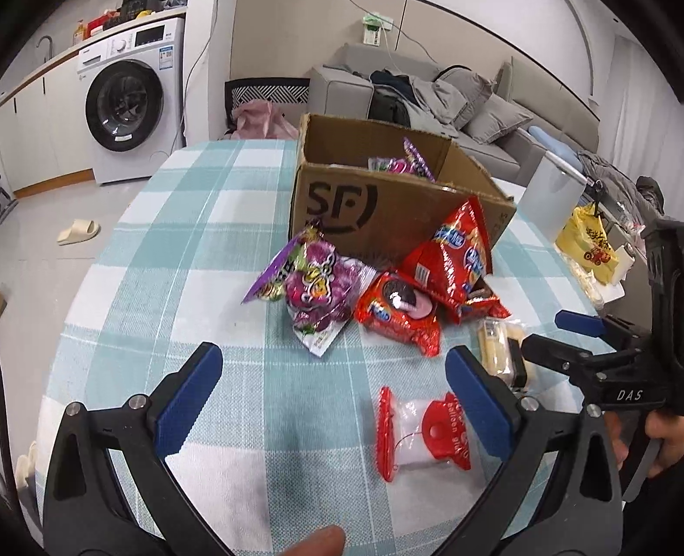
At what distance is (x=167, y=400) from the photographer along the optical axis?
66 mm

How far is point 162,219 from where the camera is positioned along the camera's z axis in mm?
318

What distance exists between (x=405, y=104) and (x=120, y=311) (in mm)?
1472

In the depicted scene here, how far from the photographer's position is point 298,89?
159.0 cm

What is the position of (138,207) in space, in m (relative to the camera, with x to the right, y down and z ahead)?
(-0.326, -0.110, 0.327)

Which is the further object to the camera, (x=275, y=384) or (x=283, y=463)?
(x=275, y=384)

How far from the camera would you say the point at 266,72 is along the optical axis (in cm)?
148.5

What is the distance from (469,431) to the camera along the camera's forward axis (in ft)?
0.665

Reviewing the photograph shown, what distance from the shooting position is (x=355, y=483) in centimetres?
16.5

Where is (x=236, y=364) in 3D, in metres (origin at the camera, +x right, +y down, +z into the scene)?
(-0.093, 0.077, 0.215)

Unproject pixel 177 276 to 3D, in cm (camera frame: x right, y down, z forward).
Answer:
(-18.6, -0.1, 26.3)

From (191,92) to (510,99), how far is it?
8.006ft

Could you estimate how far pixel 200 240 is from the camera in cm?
30.5

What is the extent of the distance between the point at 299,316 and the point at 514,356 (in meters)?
0.232

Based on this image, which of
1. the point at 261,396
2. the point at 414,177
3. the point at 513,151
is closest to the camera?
the point at 261,396

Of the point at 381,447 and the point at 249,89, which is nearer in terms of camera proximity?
the point at 381,447

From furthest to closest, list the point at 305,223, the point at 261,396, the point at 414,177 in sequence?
the point at 305,223, the point at 414,177, the point at 261,396

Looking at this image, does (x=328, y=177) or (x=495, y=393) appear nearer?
(x=495, y=393)

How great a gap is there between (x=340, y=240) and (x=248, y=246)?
0.119 meters

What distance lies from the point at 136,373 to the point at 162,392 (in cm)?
17.9

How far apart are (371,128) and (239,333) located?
329mm

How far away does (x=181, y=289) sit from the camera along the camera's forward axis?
0.253 metres

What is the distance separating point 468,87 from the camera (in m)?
1.227
